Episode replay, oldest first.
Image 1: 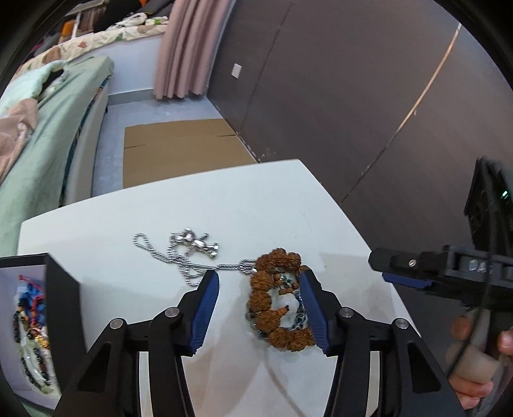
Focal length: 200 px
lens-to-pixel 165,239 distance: 176 millimeters
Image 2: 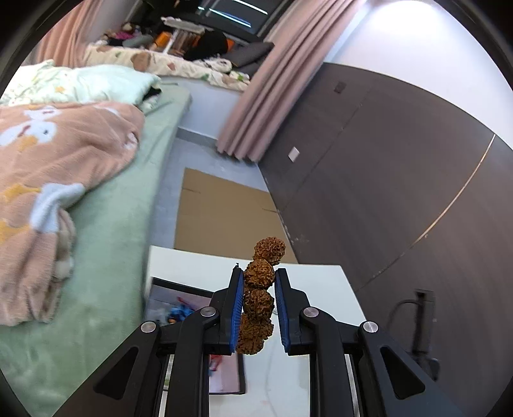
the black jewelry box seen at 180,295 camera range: 201 millimeters
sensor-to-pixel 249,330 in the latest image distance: 107 millimeters
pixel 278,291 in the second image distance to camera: 99 millimeters
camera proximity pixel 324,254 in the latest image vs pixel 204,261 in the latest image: pixel 204,261 in the latest image
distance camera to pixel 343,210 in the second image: 908 millimeters
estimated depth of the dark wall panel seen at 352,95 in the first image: 491 millimeters
